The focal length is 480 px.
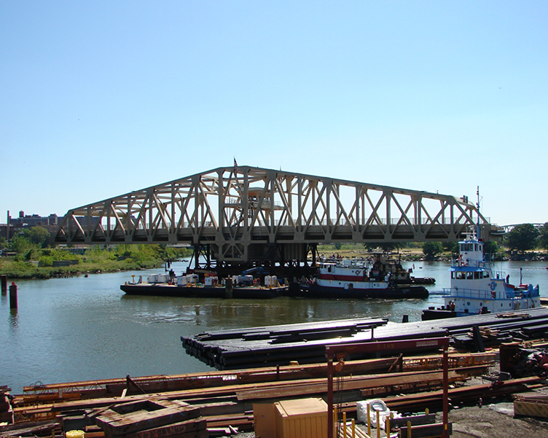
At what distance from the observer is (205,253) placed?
73.6 meters

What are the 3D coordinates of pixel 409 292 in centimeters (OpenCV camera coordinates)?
(1365, 744, 4911)

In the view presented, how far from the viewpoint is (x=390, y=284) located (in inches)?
2024

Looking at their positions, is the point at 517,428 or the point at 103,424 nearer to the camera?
the point at 103,424

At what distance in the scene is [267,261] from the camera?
6532cm

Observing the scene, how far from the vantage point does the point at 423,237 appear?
184 ft

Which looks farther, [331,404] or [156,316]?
[156,316]

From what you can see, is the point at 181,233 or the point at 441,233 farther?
the point at 181,233

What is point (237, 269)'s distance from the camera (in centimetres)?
6558

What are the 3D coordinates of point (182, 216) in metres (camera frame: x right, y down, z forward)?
(-13.02, -0.41, 68.77)

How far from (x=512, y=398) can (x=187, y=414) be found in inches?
404

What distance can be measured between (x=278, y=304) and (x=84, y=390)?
32.8m

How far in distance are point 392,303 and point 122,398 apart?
121 feet

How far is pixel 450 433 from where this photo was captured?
10924mm

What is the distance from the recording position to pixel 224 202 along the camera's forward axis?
65659 millimetres

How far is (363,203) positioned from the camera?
58774 millimetres

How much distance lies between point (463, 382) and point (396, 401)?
4.03m

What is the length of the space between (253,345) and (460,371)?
28.2ft

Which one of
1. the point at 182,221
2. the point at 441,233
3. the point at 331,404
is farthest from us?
the point at 182,221

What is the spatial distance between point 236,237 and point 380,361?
163ft

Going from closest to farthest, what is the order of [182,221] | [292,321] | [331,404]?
[331,404] → [292,321] → [182,221]

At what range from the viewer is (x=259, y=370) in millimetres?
16506

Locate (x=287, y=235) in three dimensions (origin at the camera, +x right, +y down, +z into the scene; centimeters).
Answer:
(176, 221, 6350)
